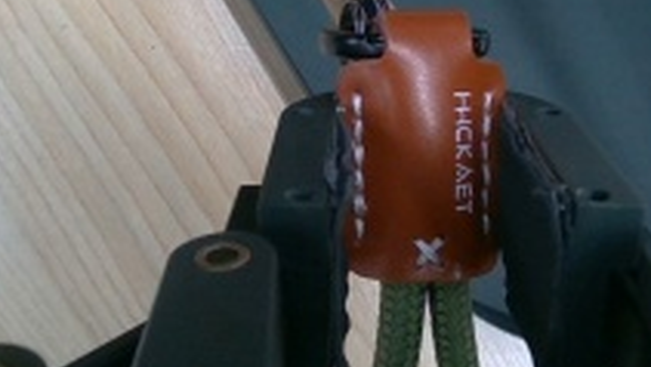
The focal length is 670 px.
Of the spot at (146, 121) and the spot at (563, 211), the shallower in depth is the spot at (563, 211).
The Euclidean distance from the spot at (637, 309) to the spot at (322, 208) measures 3.6 centimetres.
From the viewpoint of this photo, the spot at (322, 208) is 7.6 centimetres away.
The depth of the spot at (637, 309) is 7.2 centimetres.
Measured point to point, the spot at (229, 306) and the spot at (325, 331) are 1.9 centimetres apart.
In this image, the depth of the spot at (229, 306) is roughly 6.6 centimetres.
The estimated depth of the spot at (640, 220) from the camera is 7.3 centimetres.
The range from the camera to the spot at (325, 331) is 8.1 centimetres.
